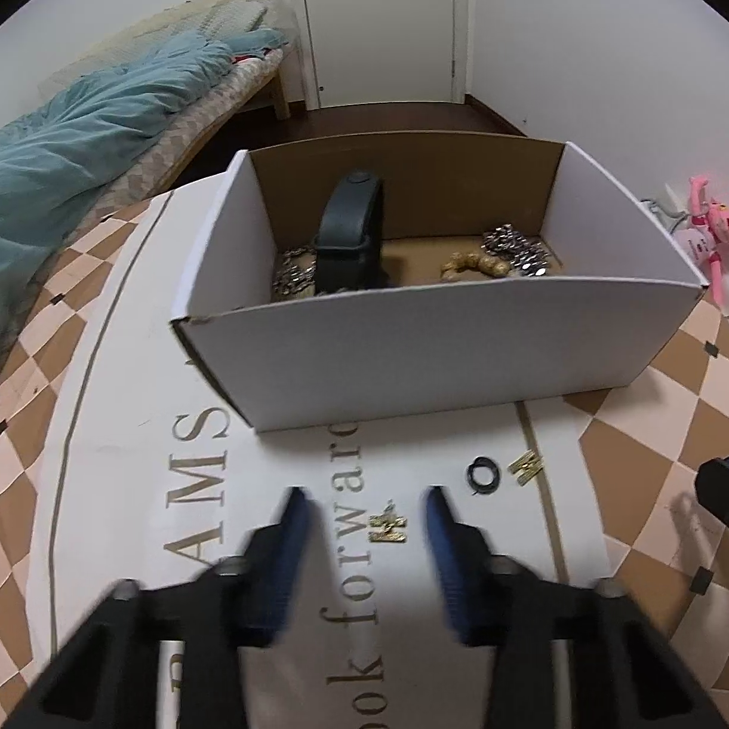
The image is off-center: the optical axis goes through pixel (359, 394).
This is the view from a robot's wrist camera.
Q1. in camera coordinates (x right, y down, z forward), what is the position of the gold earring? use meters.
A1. (0.008, 0.045, 0.125)

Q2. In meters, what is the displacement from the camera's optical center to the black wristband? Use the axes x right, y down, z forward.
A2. (-0.005, -0.065, 0.134)

